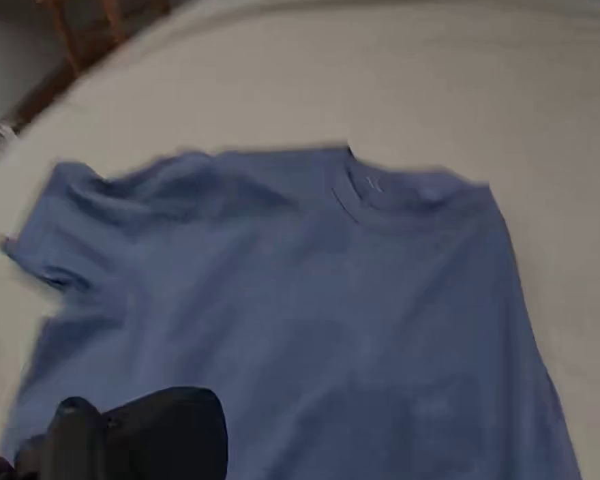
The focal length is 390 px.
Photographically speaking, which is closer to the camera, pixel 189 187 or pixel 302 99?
pixel 189 187

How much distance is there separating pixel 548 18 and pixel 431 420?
771mm

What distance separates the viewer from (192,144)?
41.7 cm

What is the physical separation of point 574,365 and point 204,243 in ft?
1.006

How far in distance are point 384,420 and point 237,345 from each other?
0.111 meters

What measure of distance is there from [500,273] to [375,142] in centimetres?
19.0

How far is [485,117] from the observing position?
39.1 centimetres

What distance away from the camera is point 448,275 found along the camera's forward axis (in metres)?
0.274

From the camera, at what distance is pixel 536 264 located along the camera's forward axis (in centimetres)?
27.5

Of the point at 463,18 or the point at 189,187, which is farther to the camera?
the point at 463,18

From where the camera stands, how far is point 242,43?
0.547 m

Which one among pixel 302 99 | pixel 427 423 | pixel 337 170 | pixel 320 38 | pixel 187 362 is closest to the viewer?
pixel 427 423

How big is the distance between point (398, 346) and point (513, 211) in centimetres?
17.0

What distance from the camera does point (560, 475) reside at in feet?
0.579

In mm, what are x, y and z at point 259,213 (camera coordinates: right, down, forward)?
(-36, -22, 342)

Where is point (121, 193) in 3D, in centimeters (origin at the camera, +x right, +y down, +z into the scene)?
(-18.4, -4.2, 37.5)

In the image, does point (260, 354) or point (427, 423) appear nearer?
point (427, 423)

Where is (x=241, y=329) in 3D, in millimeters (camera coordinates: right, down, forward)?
(-44, 63, 278)

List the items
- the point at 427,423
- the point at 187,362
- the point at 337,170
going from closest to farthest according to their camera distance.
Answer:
1. the point at 427,423
2. the point at 187,362
3. the point at 337,170

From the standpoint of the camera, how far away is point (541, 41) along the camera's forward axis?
1.650 ft

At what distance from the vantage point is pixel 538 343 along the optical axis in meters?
0.237

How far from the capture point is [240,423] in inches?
8.88

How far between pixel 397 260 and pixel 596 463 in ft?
0.698
